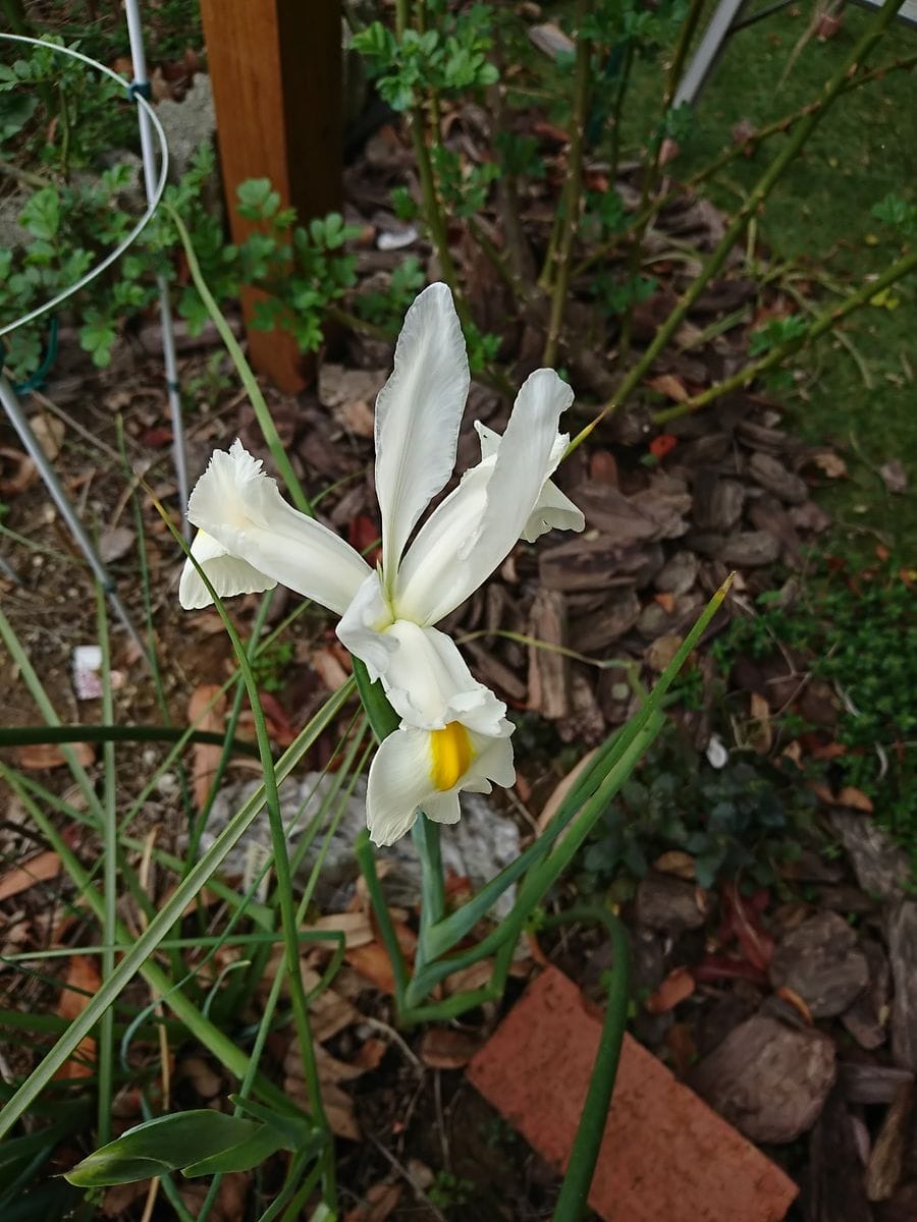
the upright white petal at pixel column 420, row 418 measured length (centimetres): 6.8
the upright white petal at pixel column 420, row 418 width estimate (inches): 0.7
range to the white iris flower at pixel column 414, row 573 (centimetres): 27.4
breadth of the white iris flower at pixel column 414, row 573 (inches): 3.3
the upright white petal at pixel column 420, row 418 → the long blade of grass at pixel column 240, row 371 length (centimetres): 6.7
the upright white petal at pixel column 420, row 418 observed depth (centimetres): 26.5
